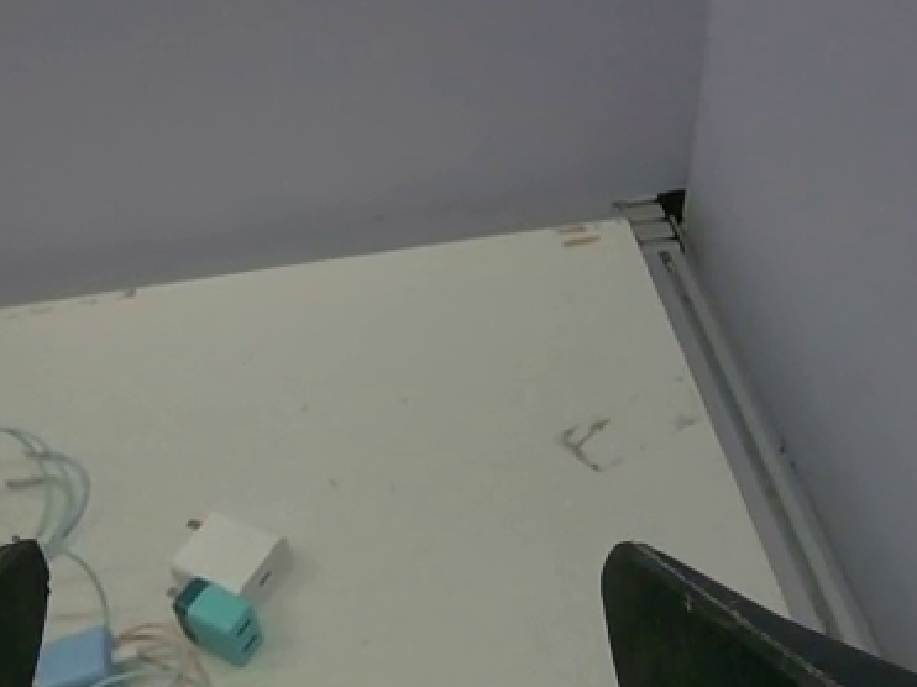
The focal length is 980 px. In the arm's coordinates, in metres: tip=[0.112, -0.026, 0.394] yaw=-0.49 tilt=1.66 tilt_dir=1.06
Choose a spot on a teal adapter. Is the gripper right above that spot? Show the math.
Teal adapter: at (216, 616)
Spot straight below the gripper: below the image
Gap right in the image ≈ -0.125 m
Gap up in the image ≈ 0.244 m
Image right, in the arm's axes = (cos(yaw), sin(yaw)) = (cos(-0.49), sin(-0.49)) = (0.882, -0.471)
Image up, in the arm's axes = (-sin(yaw), cos(yaw)) = (0.471, 0.882)
Move = gap right · image right + gap up · image up = -0.125 · (0.882, -0.471) + 0.244 · (0.471, 0.882) = (0.005, 0.274) m
Goal = tip + move = (0.112, -0.026) + (0.005, 0.274) = (0.117, 0.248) m
Distance to move = √(0.005² + 0.274²) = 0.274 m
Lined up (within 0.02 m)? 0.274 ≥ 0.02, so no
